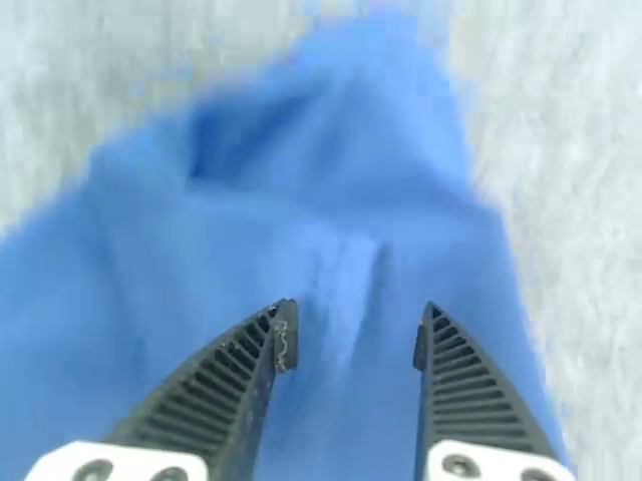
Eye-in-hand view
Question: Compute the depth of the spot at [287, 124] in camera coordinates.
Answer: 0.16 meters

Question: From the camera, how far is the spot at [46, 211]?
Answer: 0.15 meters

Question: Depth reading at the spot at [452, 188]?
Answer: 0.18 meters

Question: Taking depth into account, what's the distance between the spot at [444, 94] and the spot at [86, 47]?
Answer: 0.13 meters

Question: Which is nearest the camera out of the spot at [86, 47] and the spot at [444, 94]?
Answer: The spot at [86, 47]

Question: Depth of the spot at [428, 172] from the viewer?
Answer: 0.17 meters

